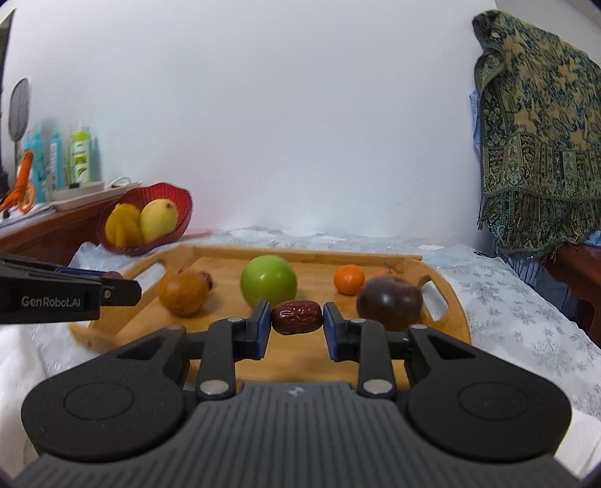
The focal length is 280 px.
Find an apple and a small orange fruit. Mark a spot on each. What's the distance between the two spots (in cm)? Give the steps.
Apple: pixel (268, 278), depth ≈ 26.2 cm
Small orange fruit: pixel (349, 278), depth ≈ 30.9 cm
Difference in the image plane ≈ 8.6 cm
Depth difference = 30.9 − 26.2 = 4.7 cm
Total distance = √(difference in the image plane² + depth difference²) = √(8.6² + 4.7²) = 9.8 cm
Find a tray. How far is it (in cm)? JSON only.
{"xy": [297, 358], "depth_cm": 21.8}
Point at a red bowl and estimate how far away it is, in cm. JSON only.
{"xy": [145, 195], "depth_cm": 58.6}
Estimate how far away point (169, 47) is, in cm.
59.2
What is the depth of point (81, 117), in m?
0.67
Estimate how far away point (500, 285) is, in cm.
35.0
